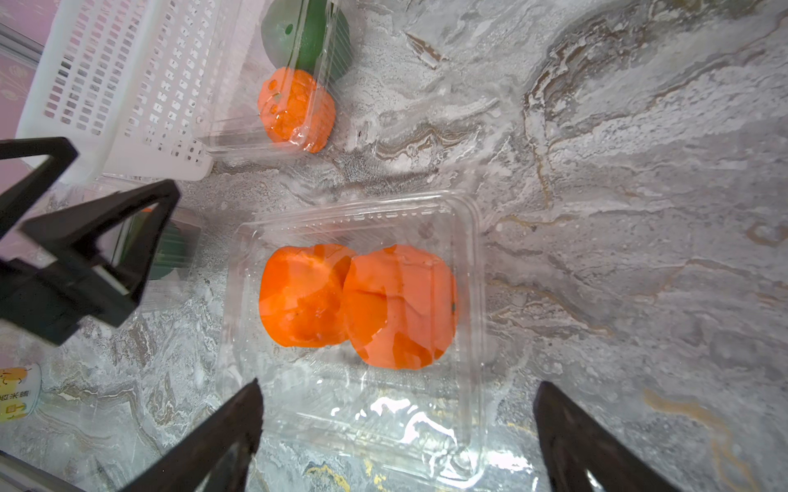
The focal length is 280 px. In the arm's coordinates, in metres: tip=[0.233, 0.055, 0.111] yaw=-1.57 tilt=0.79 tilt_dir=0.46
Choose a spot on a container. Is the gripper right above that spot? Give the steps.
Container: at (406, 419)
Spot straight below the gripper: (457, 355)
Offset right in the picture ≈ -0.038 m
Offset up in the picture ≈ -0.043 m
Picture right, in the arm's axes = (cos(yaw), sin(yaw)) = (cos(-1.57), sin(-1.57)) = (0.001, -1.000)
Picture up, in the arm's axes = (-sin(yaw), cos(yaw)) = (1.000, 0.001)
Move = offset right * picture right + offset up * picture up = -0.038 * (0.001, -1.000) + (-0.043) * (1.000, 0.001) = (-0.043, 0.038) m
Target = tip + move = (0.233, 0.055) + (-0.043, 0.038) = (0.190, 0.093) m
Length of the move = sqrt((-0.043)^2 + 0.038^2) = 0.057 m
Lined up (within 0.02 m)? 0.057 >= 0.02, so no
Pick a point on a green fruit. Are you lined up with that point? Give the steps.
Green fruit: at (280, 23)
Spot straight below the gripper: (457, 355)
Offset right in the picture ≈ -0.128 m
Offset up in the picture ≈ 0.250 m
Picture right, in the arm's axes = (cos(yaw), sin(yaw)) = (cos(-1.57), sin(-1.57)) = (0.001, -1.000)
Picture up, in the arm's axes = (-sin(yaw), cos(yaw)) = (1.000, 0.001)
Move = offset right * picture right + offset up * picture up = -0.128 * (0.001, -1.000) + 0.250 * (1.000, 0.001) = (0.250, 0.128) m
Target = tip + move = (0.233, 0.055) + (0.250, 0.128) = (0.483, 0.183) m
Length of the move = sqrt(0.250^2 + 0.128^2) = 0.281 m
Lined up (within 0.02 m)? 0.281 >= 0.02, so no
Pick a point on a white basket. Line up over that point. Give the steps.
White basket: at (121, 80)
Spot straight below the gripper: (457, 355)
Offset right in the picture ≈ -0.246 m
Offset up in the picture ≈ 0.198 m
Picture right, in the arm's axes = (cos(yaw), sin(yaw)) = (cos(-1.57), sin(-1.57)) = (0.001, -1.000)
Picture up, in the arm's axes = (-sin(yaw), cos(yaw)) = (1.000, 0.001)
Move = offset right * picture right + offset up * picture up = -0.246 * (0.001, -1.000) + 0.198 * (1.000, 0.001) = (0.198, 0.246) m
Target = tip + move = (0.233, 0.055) + (0.198, 0.246) = (0.431, 0.301) m
Length of the move = sqrt(0.198^2 + 0.246^2) = 0.316 m
Lined up to begin with (within 0.02 m)? 0.316 >= 0.02, so no
